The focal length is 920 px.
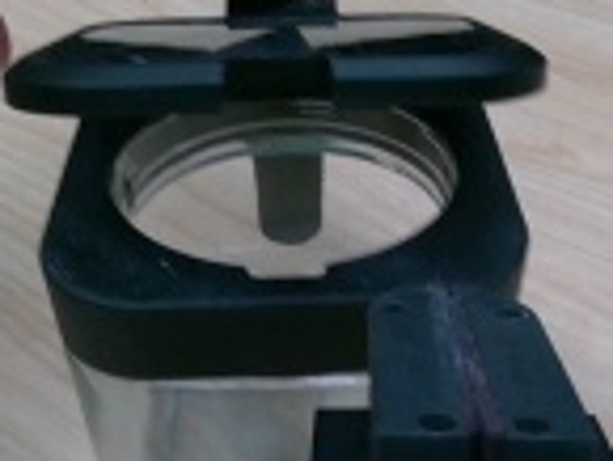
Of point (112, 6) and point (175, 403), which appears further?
point (112, 6)

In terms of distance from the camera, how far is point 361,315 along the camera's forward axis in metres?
0.11

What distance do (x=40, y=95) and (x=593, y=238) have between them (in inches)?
7.13

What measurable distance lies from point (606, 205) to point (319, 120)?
14.8 centimetres

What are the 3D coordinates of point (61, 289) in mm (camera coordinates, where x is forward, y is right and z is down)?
(129, -34, 8)

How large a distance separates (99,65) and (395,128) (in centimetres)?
5.2

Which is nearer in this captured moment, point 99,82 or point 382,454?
point 382,454

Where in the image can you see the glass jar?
[213,437]

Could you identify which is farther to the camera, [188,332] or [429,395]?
[188,332]

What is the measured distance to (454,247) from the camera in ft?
0.40

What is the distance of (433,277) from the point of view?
0.12 m

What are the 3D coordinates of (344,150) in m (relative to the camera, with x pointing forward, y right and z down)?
(0.171, 0.007, -0.014)

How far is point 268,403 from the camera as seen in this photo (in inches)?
5.13

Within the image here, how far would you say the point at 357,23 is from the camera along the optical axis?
17.9 cm

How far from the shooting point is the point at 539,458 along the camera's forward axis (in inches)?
2.91

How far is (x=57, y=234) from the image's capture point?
0.14m

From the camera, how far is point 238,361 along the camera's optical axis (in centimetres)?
12.9

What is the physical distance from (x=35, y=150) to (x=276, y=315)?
21.9cm
